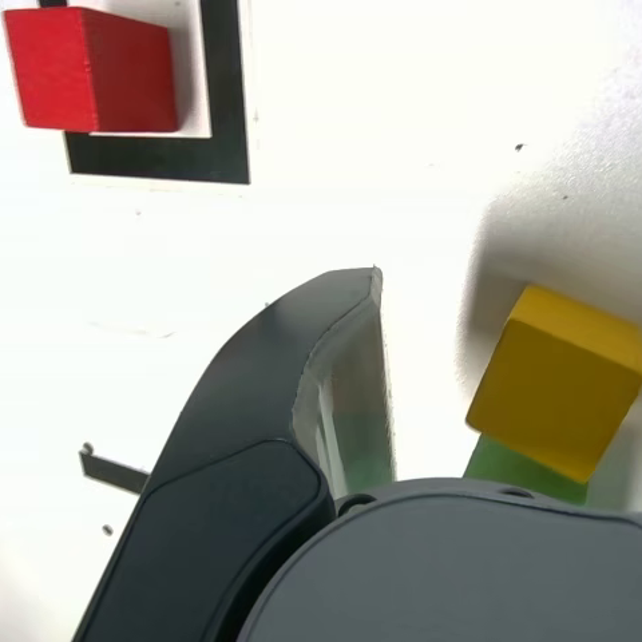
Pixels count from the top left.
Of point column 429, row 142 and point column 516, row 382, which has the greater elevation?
It's point column 516, row 382.
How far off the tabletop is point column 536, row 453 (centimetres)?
Its height is 4.1cm.
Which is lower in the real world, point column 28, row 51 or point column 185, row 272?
Point column 185, row 272 is lower.
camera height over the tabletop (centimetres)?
It's 18.2cm up.
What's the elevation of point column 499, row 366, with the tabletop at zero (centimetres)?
It's 4.0cm up.
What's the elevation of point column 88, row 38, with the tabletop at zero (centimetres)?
It's 3.9cm up.
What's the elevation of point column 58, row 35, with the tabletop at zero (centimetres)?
Its height is 4.1cm.
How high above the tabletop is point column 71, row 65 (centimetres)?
Its height is 4.0cm.
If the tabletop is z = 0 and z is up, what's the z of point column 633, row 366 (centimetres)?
Its height is 3.7cm.
